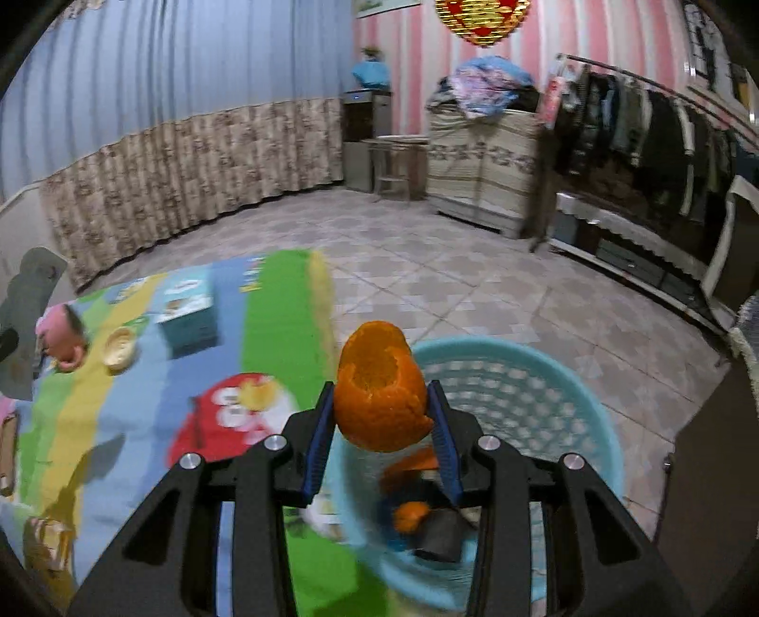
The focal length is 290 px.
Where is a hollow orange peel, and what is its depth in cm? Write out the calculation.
Position in the image: (380, 387)
Opposite edges: (334, 395), (423, 379)
Span in pixels = sqrt((423 - 334)**2 + (395 - 379)**2) = 90 px
Actual span ~ 3.2 cm
Distance from the camera = focal length * actual span / span in pixels = 290 * 3.2 / 90 = 10.3 cm
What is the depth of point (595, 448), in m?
0.20
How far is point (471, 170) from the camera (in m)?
1.72
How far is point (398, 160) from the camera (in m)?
2.39
